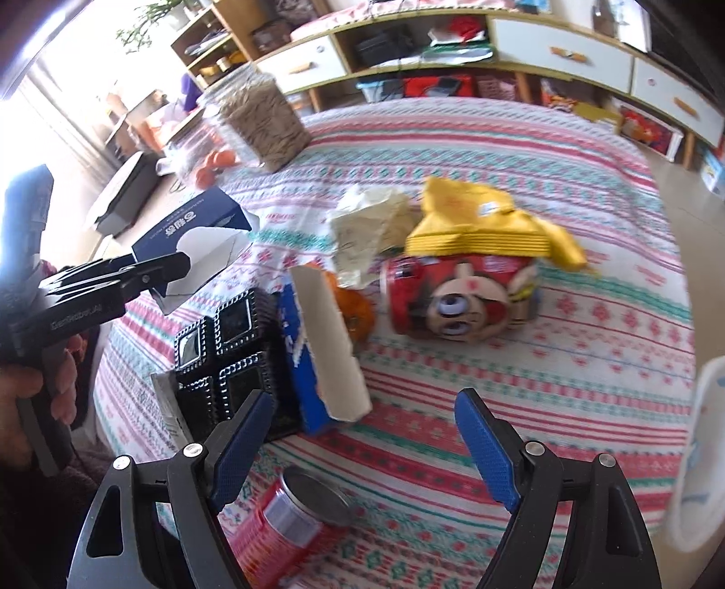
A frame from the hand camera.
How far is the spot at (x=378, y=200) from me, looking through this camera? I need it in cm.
about 17.6 centimeters
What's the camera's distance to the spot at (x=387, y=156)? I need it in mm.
about 262 millimeters
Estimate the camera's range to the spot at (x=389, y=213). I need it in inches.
about 6.9 inches
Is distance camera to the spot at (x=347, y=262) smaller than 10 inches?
yes
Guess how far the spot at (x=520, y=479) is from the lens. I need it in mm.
about 60 millimeters
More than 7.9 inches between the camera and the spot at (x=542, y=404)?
no
